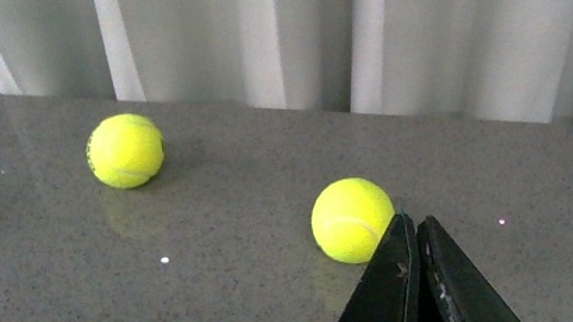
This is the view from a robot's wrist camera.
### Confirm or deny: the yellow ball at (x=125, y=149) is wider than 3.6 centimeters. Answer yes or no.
Yes

